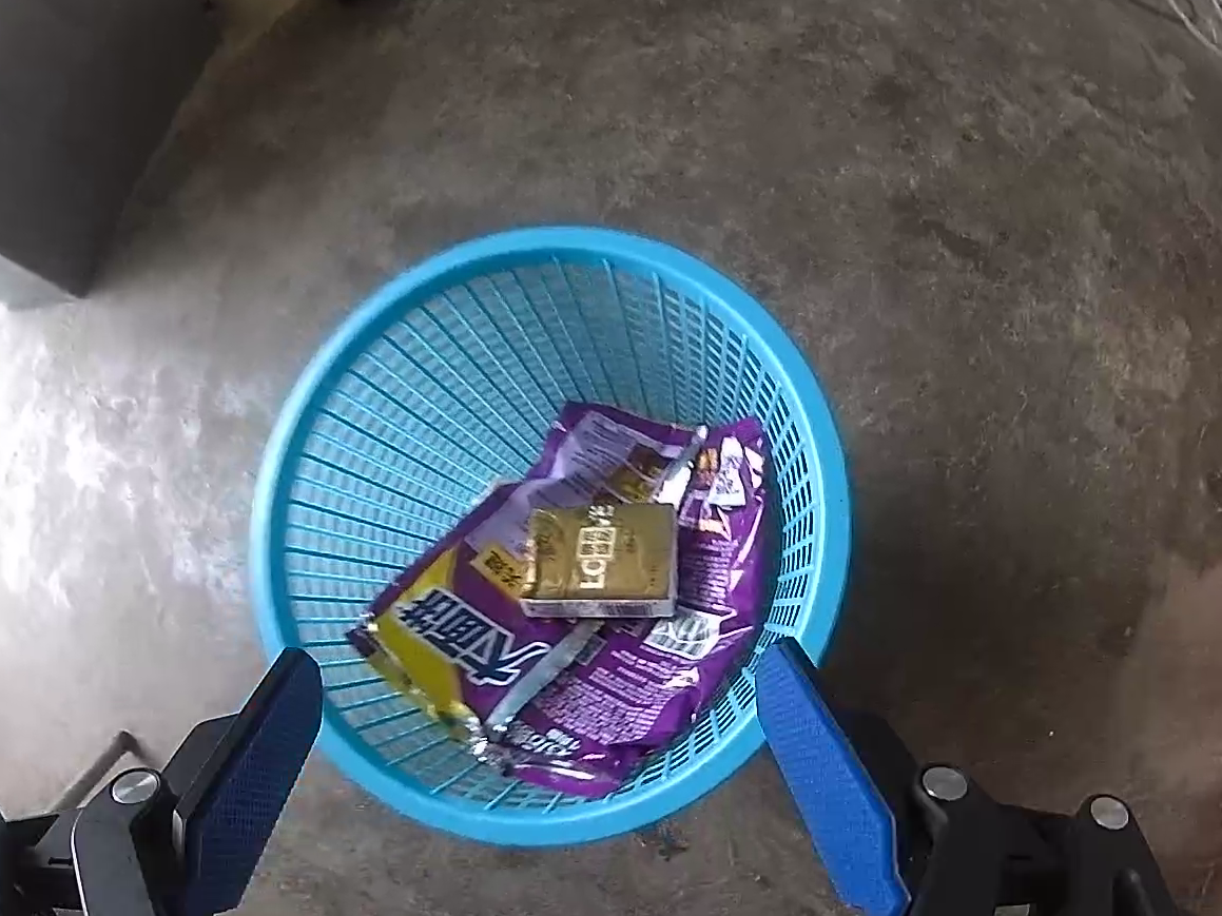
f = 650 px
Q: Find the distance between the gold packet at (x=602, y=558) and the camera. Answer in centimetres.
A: 30 cm
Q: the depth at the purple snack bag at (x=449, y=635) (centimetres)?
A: 31 cm
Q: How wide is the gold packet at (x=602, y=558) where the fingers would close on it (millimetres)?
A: 70 mm
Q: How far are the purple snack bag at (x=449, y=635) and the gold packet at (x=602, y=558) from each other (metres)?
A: 0.08 m
